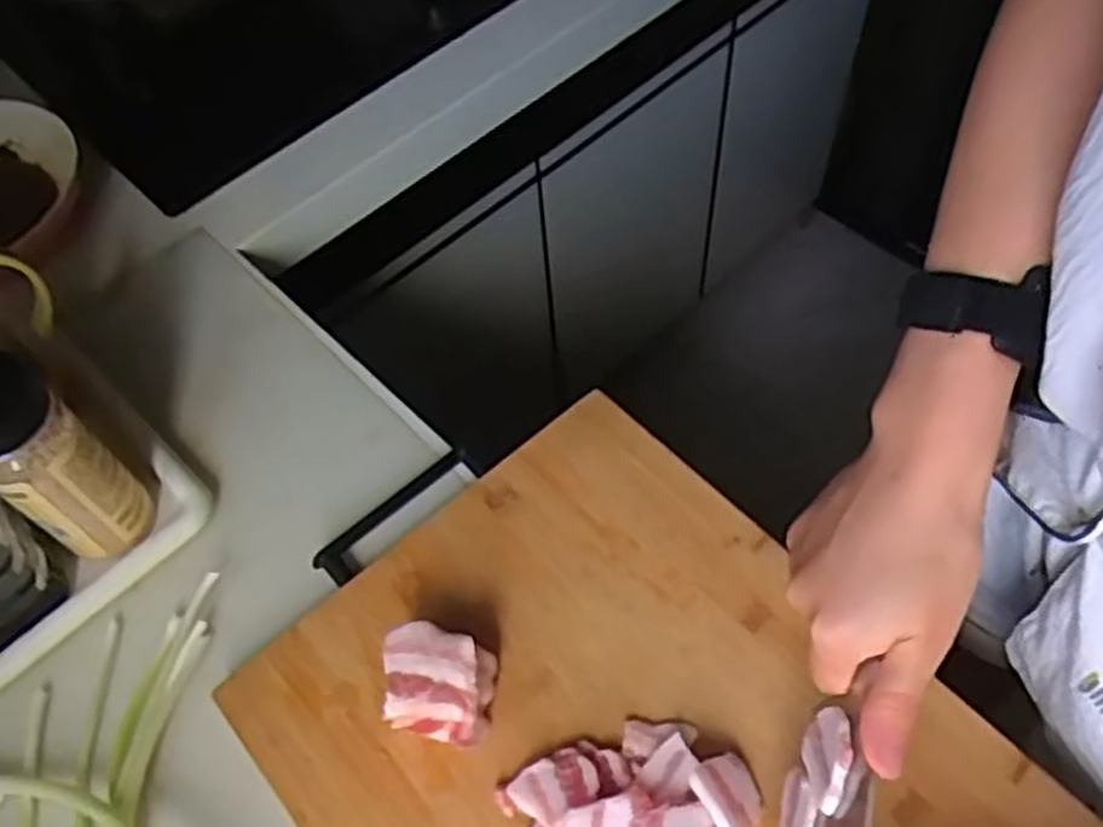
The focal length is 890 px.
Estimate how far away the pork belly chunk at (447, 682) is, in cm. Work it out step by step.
Edges: (433, 623), (434, 740)
Physical span ≈ 6.2 cm
Apparent span = sqrt((434 - 433)^2 + (740 - 623)^2) = 117 px
Depth = focal length * physical span / apparent span = 890 * 6.2 / 117 = 47.2 cm
